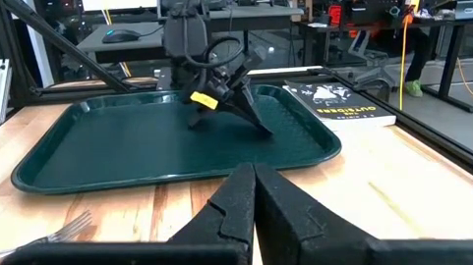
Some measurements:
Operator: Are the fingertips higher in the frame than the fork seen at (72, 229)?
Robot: yes
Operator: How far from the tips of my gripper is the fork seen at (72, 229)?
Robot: about 31.2 cm
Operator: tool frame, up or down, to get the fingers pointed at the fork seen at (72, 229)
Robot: down
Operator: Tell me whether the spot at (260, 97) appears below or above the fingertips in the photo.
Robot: above
